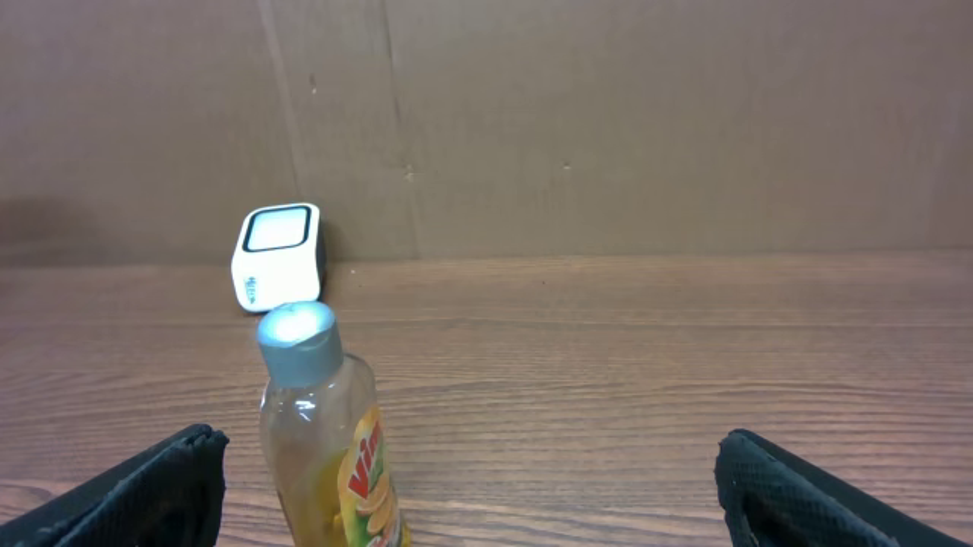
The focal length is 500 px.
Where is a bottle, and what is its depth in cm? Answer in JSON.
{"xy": [323, 438], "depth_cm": 20.2}
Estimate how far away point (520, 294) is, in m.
0.553
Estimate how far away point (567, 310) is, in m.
0.510
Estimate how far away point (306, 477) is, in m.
0.206
